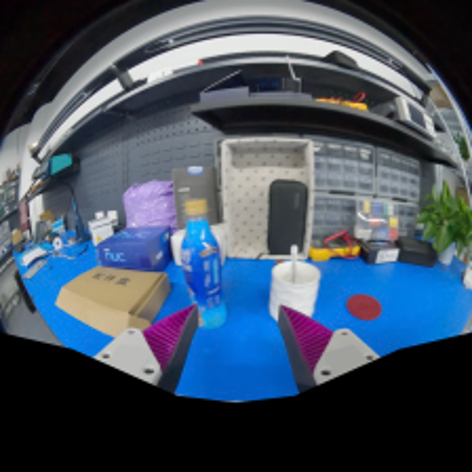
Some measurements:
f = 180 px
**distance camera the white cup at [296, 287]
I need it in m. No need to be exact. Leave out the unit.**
0.26

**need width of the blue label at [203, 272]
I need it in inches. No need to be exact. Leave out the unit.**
2

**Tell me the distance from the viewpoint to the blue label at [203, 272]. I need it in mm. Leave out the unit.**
255

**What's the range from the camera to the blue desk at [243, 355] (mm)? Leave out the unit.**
236

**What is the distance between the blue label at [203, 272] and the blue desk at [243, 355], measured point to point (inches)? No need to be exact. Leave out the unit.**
6

